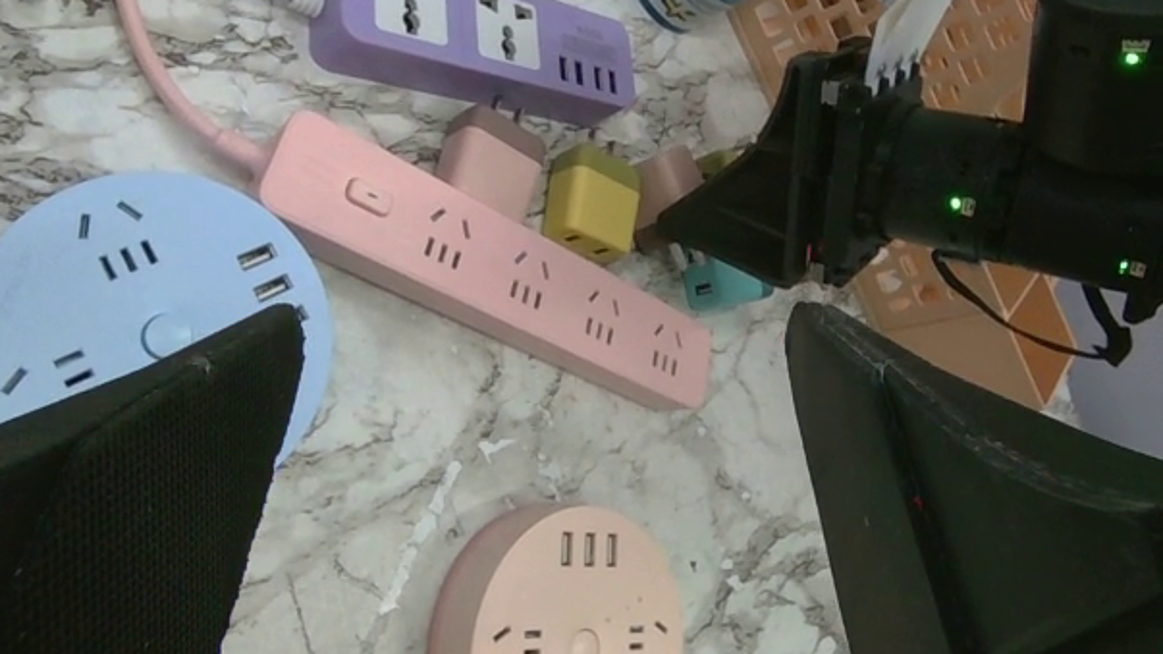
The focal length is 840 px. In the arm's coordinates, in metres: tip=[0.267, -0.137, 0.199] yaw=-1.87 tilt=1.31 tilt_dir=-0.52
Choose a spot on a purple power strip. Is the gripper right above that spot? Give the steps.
Purple power strip: at (425, 27)
Going straight down, the gripper lands at: (204, 421)
Gap right in the picture ≈ 0.056 m
Gap up in the picture ≈ 0.163 m
Picture right, in the arm's axes = (cos(yaw), sin(yaw)) = (cos(-1.87), sin(-1.87)) = (-0.295, -0.956)
Picture up, in the arm's axes = (-sin(yaw), cos(yaw)) = (0.956, -0.295)
Move = gap right × picture right + gap up × picture up = 0.056 × (-0.295, -0.956) + 0.163 × (0.956, -0.295) = (0.139, -0.102) m
New position = tip + move = (0.267, -0.137) + (0.139, -0.102) = (0.406, -0.239) m
Distance to move = √(0.139² + (-0.102)²) = 0.172 m
Lined up (within 0.02 m)? 0.172 ≥ 0.02, so no
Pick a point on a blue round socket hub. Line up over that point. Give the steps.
Blue round socket hub: at (147, 255)
Going straight down, the gripper lands at: (204, 421)
Gap right in the picture ≈ -0.034 m
Gap up in the picture ≈ 0.045 m
Picture right, in the arm's axes = (cos(yaw), sin(yaw)) = (cos(-1.87), sin(-1.87)) = (-0.295, -0.956)
Picture up, in the arm's axes = (-sin(yaw), cos(yaw)) = (0.956, -0.295)
Move = gap right × picture right + gap up × picture up = -0.034 × (-0.295, -0.956) + 0.045 × (0.956, -0.295) = (0.053, 0.019) m
New position = tip + move = (0.267, -0.137) + (0.053, 0.019) = (0.320, -0.118) m
Distance to move = √(0.053² + 0.019²) = 0.056 m
Lined up before moving (within 0.02 m)? 0.056 ≥ 0.02, so no
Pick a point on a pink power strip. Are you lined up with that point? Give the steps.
Pink power strip: at (386, 220)
Going straight down, the gripper lands at: (204, 421)
Gap right in the picture ≈ 0.047 m
Gap up in the picture ≈ 0.075 m
Picture right, in the arm's axes = (cos(yaw), sin(yaw)) = (cos(-1.87), sin(-1.87)) = (-0.295, -0.956)
Picture up, in the arm's axes = (-sin(yaw), cos(yaw)) = (0.956, -0.295)
Move = gap right × picture right + gap up × picture up = 0.047 × (-0.295, -0.956) + 0.075 × (0.956, -0.295) = (0.058, -0.067) m
New position = tip + move = (0.267, -0.137) + (0.058, -0.067) = (0.325, -0.204) m
Distance to move = √(0.058² + (-0.067)²) = 0.089 m
Lined up (within 0.02 m)? 0.089 ≥ 0.02, so no
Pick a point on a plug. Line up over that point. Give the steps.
Plug: at (494, 153)
Going straight down, the gripper lands at: (204, 421)
Gap right in the picture ≈ 0.094 m
Gap up in the picture ≈ 0.118 m
Picture right, in the arm's axes = (cos(yaw), sin(yaw)) = (cos(-1.87), sin(-1.87)) = (-0.295, -0.956)
Picture up, in the arm's axes = (-sin(yaw), cos(yaw)) = (0.956, -0.295)
Move = gap right × picture right + gap up × picture up = 0.094 × (-0.295, -0.956) + 0.118 × (0.956, -0.295) = (0.085, -0.125) m
New position = tip + move = (0.267, -0.137) + (0.085, -0.125) = (0.352, -0.262) m
Distance to move = √(0.085² + (-0.125)²) = 0.151 m
Lined up before moving (within 0.02 m)? 0.151 ≥ 0.02, so no
